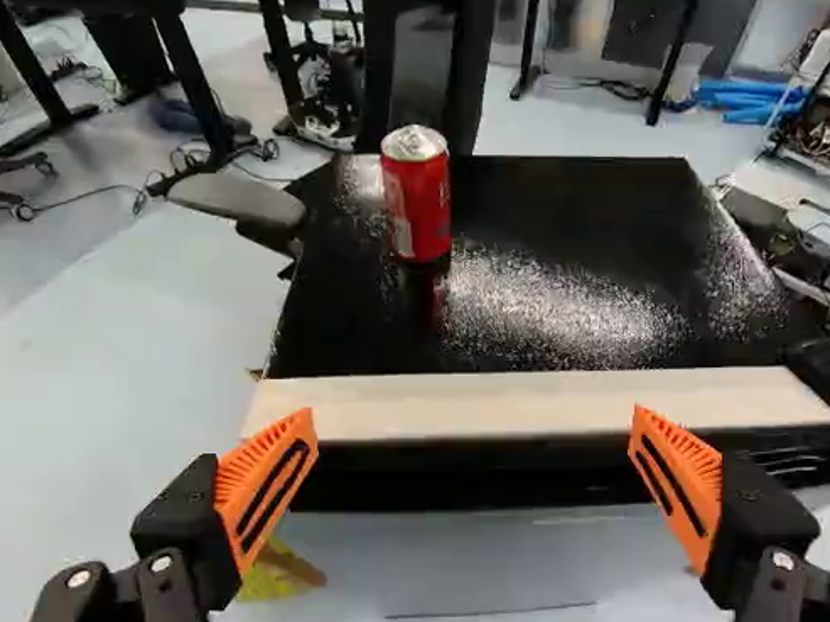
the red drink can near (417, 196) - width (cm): 5.5
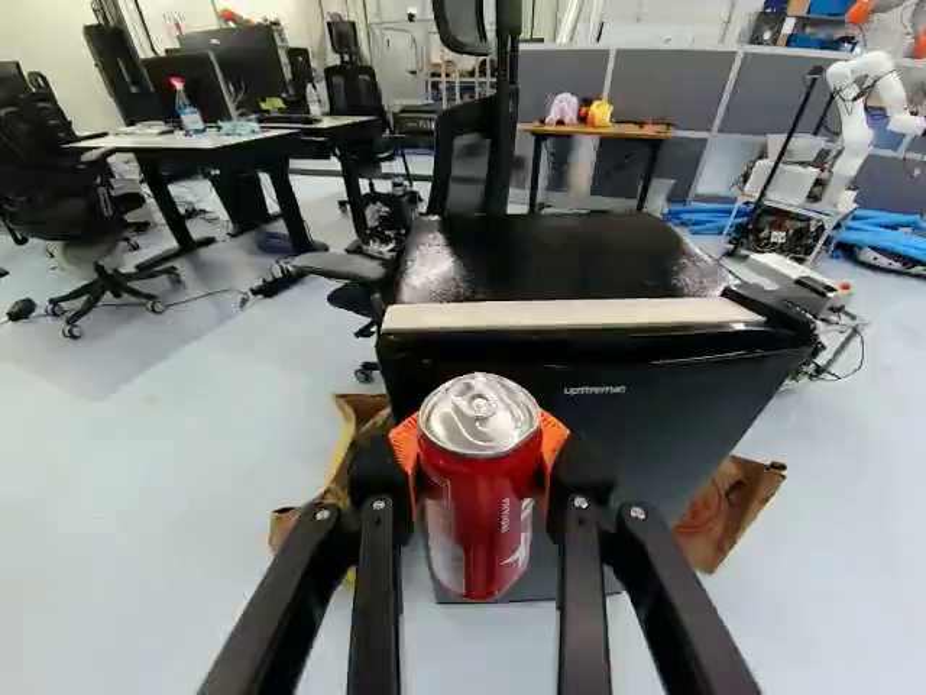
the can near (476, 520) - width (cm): 4.8
